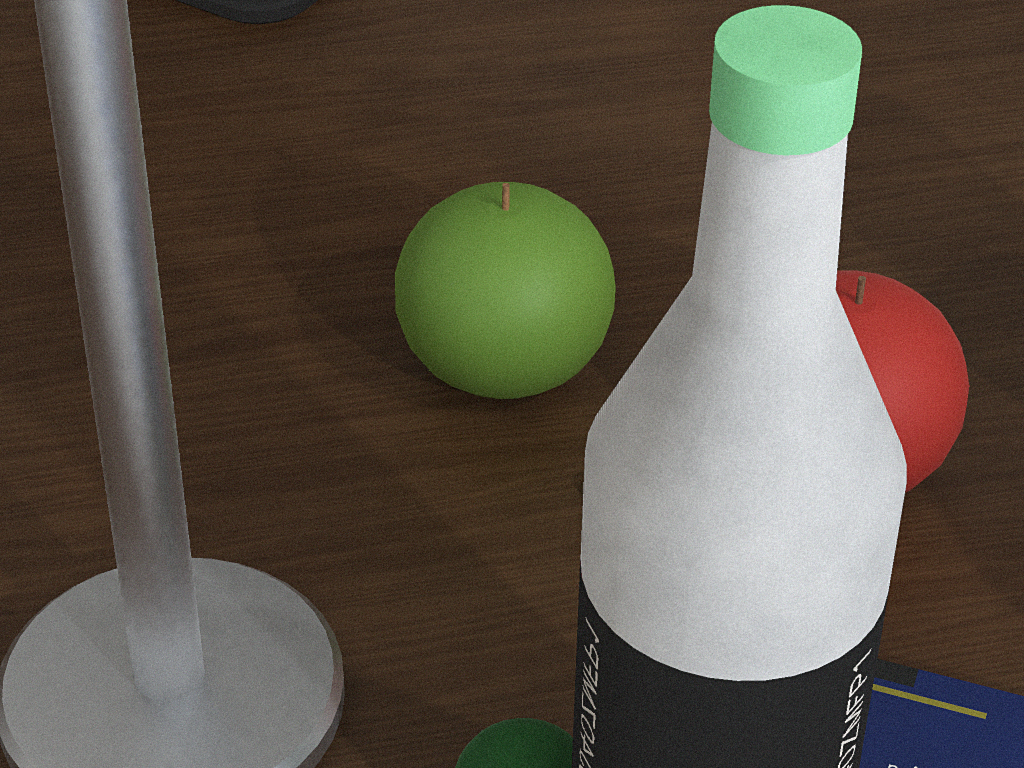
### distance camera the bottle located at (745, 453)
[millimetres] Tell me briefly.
It's roughly 508 mm from the lens.

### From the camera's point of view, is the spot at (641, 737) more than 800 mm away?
No

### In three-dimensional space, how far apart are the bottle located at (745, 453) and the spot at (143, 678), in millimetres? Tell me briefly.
Somewhere around 270 mm.

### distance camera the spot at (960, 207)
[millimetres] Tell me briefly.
It's 933 mm away.

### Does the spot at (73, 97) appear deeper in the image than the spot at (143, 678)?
No

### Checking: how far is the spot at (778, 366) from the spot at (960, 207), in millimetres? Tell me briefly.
Close to 454 mm.

